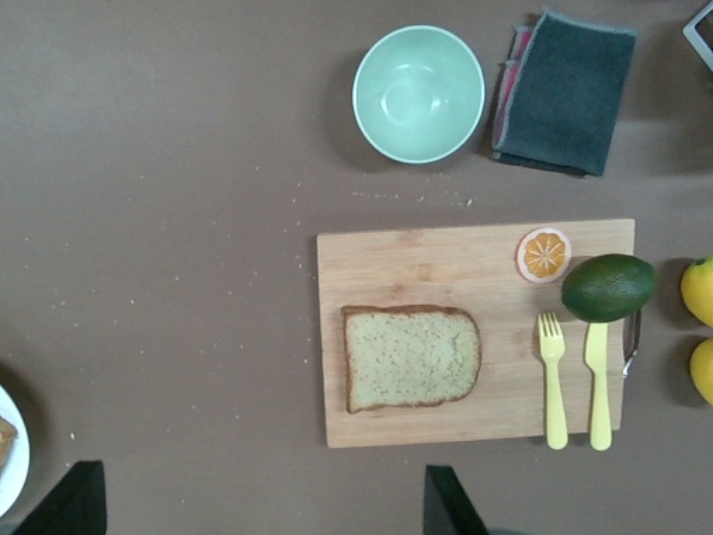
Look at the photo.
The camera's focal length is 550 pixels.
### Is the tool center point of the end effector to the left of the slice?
yes

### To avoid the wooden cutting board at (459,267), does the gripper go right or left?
left

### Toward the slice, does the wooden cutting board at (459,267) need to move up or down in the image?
down

